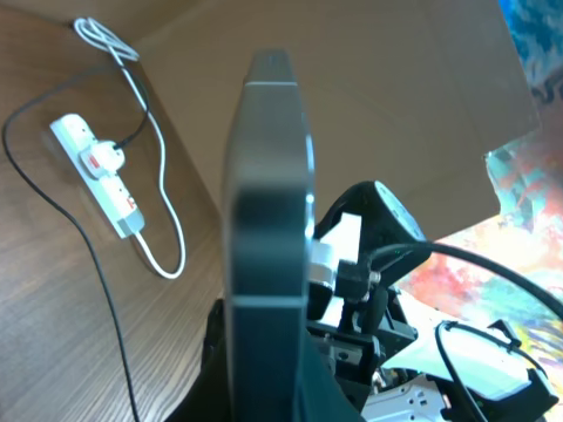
Depth of the spot at (503, 172) from the viewer? In centimetres, please. Leave out the unit.
232.5

Where along the depth axis is the spot at (216, 277), counting from the camera? In centimetres, please. Leave out the unit.
84.2

Estimate the true distance between the spot at (503, 172) and the spot at (216, 277). In centimetres, please. Leave out the unit.
212.5

ok so the spot at (549, 40) and the spot at (237, 69), which one is further away from the camera in this shot
spot at (549, 40)

Determine whether the spot at (537, 305) is positioned farther from the camera than the spot at (66, 144). (Y/N)
Y

If you stretched a string from the spot at (537, 305) straight to the spot at (434, 244), how long would it be? In centimetres, please. Leave out the unit.
278.4

How much distance separates the camera from the spot at (434, 244)? In centimetres, please. Leave out the unit.
27.2

Q: distance between the spot at (237, 69) and the spot at (66, 144)? In centimetres, please. Leave out the unit.
48.6

